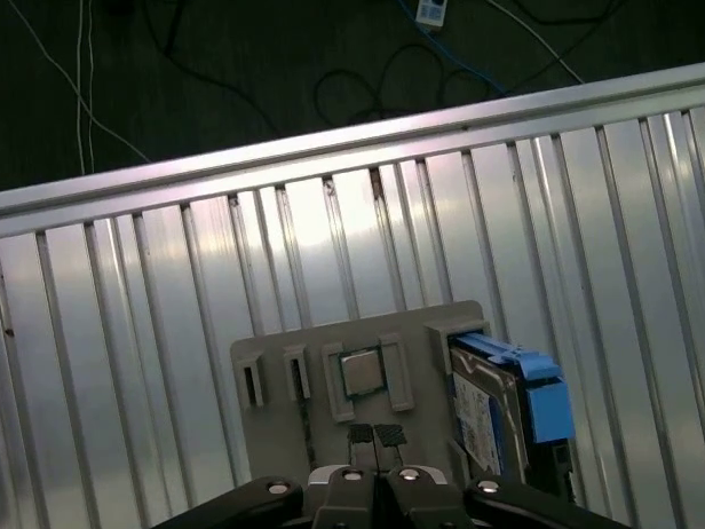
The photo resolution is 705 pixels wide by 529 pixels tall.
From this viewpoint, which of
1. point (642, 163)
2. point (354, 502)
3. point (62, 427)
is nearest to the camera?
point (354, 502)

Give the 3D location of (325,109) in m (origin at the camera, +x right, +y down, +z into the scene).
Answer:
(-0.072, -0.413, 1.214)

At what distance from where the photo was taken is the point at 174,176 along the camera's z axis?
1.222ft

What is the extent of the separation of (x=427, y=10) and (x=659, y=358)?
1.147 m

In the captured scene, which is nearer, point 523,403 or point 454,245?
point 523,403

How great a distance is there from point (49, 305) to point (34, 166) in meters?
1.051

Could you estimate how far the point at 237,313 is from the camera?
1.222ft

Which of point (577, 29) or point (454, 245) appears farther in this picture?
point (577, 29)

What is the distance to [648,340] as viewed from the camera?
0.391 metres

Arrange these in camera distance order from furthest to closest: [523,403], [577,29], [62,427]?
[577,29]
[62,427]
[523,403]

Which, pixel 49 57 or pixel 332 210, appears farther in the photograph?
pixel 49 57

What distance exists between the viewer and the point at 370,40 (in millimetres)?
1226

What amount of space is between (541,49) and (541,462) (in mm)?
1318

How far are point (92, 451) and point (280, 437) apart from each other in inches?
6.12

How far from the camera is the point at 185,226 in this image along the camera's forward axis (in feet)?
1.236

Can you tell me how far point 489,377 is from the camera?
25.7 cm

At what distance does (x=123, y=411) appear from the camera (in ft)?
1.199

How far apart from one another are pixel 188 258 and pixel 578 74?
1.282 metres

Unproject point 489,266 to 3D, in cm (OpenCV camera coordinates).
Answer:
(11.6, 0.2, 38.8)

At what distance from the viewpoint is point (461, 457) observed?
0.335 metres

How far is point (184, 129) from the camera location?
1195 mm

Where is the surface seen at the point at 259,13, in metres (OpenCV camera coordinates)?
(-0.250, -0.673, 1.210)

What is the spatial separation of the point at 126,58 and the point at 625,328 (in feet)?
4.297
